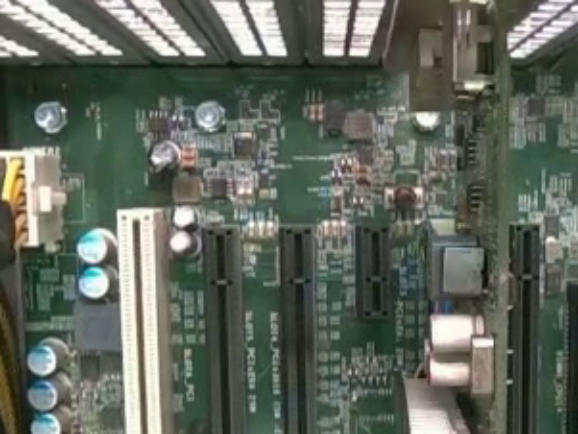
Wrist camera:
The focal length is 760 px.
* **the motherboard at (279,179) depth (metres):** 0.21
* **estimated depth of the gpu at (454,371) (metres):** 0.13
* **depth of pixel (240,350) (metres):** 0.21
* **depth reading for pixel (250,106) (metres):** 0.21
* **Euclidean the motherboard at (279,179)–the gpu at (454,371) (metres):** 0.09
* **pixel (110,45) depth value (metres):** 0.18
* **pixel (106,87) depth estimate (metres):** 0.21
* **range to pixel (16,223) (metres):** 0.19
